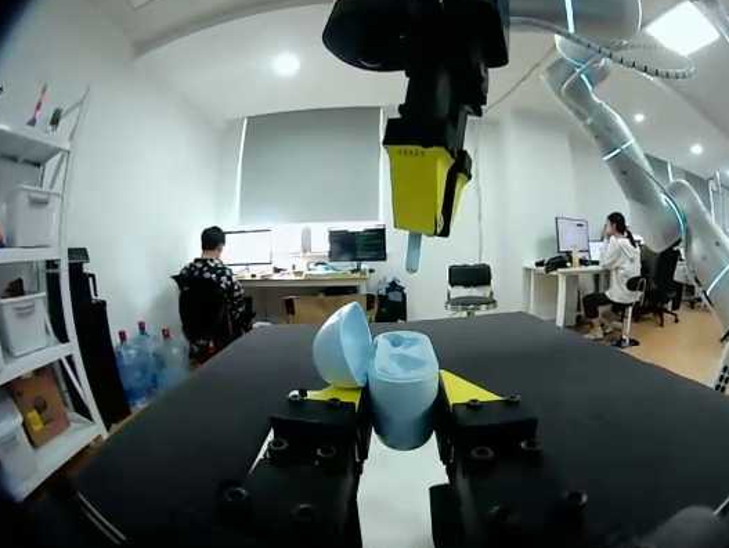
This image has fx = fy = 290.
Question: Depth-wise, which is further back, point <183, 260> or point <188, 431>?
Answer: point <183, 260>

Question: Depth-wise, which is further back, point <316, 183> or point <562, 354>?
Answer: point <316, 183>

Question: Depth-wise, which is further back, point <483, 273> or point <614, 400>?
Answer: point <483, 273>

Question: Tell me the distance from the camera to point <382, 123>. [m] Round it. Number only.
Answer: 2.8

